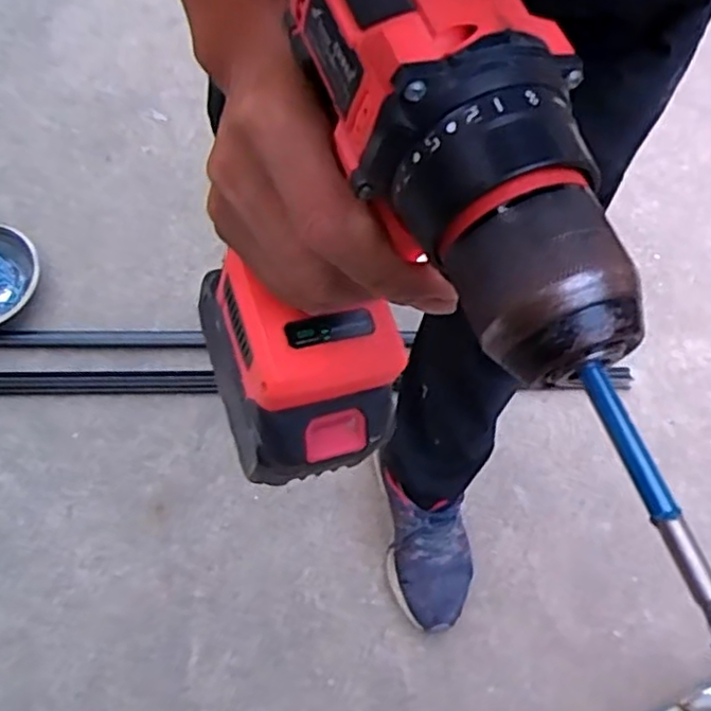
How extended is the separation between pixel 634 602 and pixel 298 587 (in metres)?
0.463

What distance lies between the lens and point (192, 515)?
3.160 ft

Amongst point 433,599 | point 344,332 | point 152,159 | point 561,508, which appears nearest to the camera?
point 344,332

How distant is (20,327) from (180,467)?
1.091 ft

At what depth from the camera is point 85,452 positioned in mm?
975

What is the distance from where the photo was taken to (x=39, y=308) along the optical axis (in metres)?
1.048

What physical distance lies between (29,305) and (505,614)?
2.715 ft

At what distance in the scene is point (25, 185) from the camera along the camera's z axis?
1197 mm

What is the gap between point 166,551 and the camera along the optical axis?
940mm

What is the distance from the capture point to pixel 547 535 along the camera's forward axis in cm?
101.4

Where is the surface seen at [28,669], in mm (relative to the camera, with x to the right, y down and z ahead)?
(-410, 393, 860)

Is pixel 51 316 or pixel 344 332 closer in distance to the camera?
pixel 344 332

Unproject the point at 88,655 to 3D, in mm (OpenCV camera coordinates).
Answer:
(-338, 379, 871)

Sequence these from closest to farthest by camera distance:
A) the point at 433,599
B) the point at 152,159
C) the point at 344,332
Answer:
the point at 344,332 → the point at 433,599 → the point at 152,159

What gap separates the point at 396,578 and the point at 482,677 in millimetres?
166

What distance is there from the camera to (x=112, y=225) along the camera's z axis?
1.140 m

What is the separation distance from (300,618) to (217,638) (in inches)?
4.34

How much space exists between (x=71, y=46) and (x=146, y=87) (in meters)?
0.216

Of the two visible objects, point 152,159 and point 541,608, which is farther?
point 152,159

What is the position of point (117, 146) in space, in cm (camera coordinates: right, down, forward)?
(-43.3, -37.9, 123.4)

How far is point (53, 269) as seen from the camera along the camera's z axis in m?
1.078

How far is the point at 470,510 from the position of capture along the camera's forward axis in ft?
3.330
